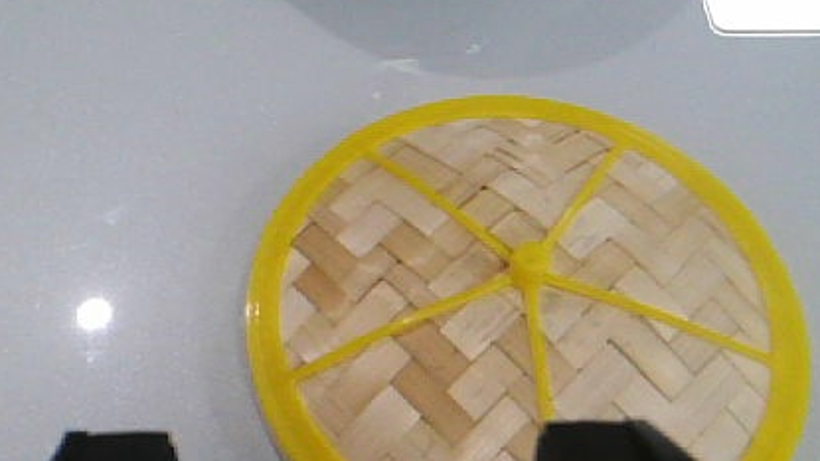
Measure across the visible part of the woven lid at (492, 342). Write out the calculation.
Actual span ≈ 21.8 cm
Endpoints: (275, 435), (759, 229)
Apparent span = √((759 − 275)² + (435 − 229)²) = 526 px
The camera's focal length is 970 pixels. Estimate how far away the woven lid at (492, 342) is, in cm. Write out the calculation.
Depth = focal length × actual span / apparent span = 970 × 21.8 / 526 = 40.2 cm
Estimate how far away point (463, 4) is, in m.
0.513
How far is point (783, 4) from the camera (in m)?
0.510
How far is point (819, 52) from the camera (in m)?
0.491
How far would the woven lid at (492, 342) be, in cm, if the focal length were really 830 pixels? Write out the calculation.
Depth = focal length × actual span / apparent span = 830 × 21.8 / 526 = 34.4 cm
